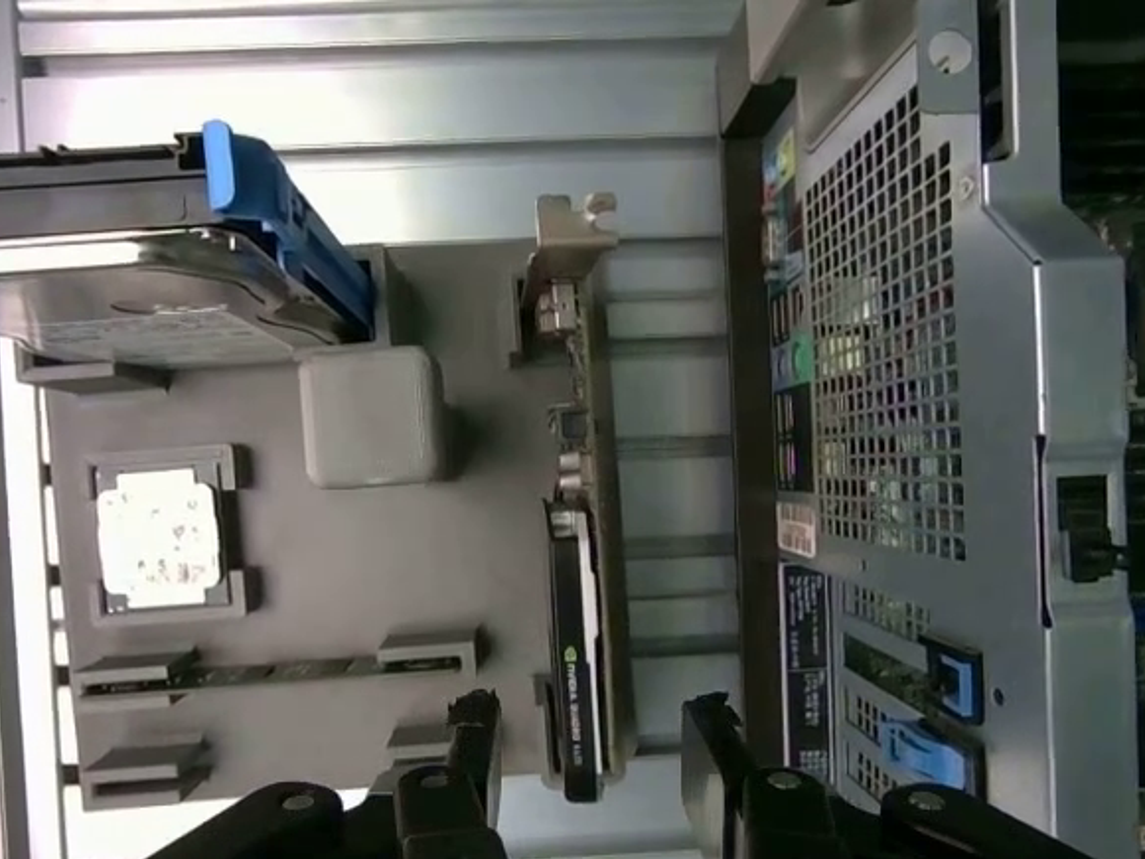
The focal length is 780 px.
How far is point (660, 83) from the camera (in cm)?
30.6
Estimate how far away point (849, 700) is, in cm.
28.0
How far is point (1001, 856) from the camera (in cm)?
8.7
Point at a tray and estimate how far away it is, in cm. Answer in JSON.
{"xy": [316, 595], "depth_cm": 30.2}
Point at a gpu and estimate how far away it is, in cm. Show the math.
Position in the image: (575, 615)
Endpoints: (569, 503), (584, 801)
Apparent size = √((584 − 569)² + (801 − 503)²) = 298 px
Actual size ≈ 9.0 cm
Distance = focal length × actual size / apparent size = 780 × 9.0 / 298 = 23.6 cm
